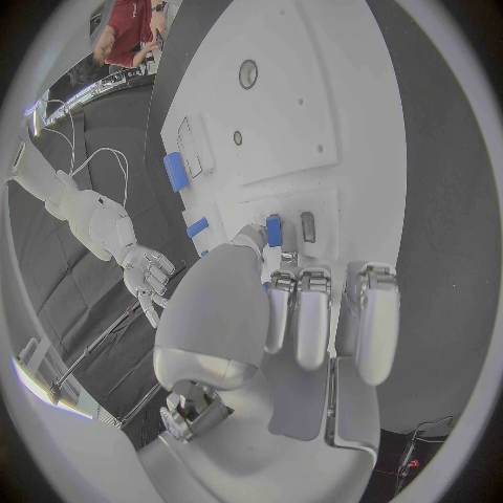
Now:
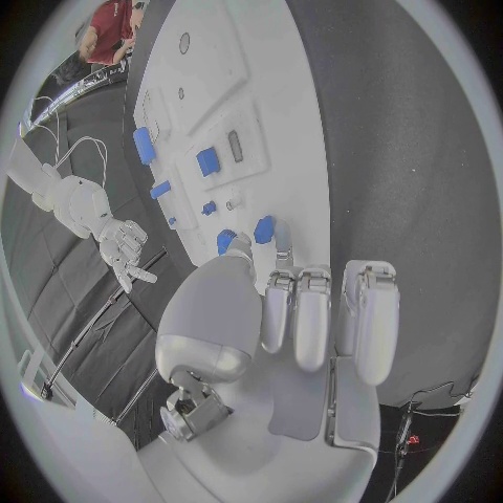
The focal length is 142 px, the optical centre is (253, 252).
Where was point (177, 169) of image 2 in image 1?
[218, 209]
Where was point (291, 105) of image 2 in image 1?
[377, 212]
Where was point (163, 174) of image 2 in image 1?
[200, 209]
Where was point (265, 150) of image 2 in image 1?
[339, 240]
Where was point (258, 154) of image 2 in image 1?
[333, 245]
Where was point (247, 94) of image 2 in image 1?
[331, 179]
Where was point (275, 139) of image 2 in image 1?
[351, 235]
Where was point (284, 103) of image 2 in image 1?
[371, 207]
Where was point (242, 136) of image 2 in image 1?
[319, 222]
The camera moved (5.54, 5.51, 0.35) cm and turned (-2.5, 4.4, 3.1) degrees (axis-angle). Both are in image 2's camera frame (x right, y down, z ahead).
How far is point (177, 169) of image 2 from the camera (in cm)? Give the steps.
In image 1: (218, 209)
Lens distortion: too large to triangulate
Estimated depth ≈ 21.7 cm
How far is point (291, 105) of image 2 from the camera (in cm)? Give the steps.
In image 1: (377, 212)
Lens distortion: too large to triangulate
Estimated depth ≈ 8.2 cm
